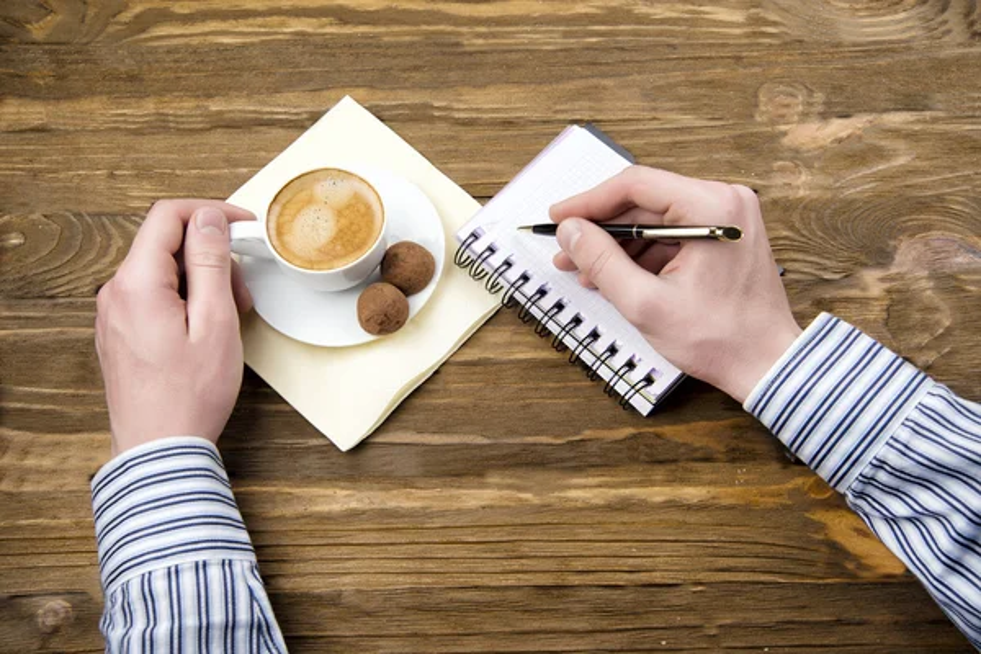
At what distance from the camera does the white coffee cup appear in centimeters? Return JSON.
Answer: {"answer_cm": 74.8}
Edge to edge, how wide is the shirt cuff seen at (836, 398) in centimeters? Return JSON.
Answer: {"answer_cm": 8.7}
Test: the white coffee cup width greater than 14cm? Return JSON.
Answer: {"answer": false}
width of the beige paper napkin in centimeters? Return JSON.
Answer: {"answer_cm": 15.8}
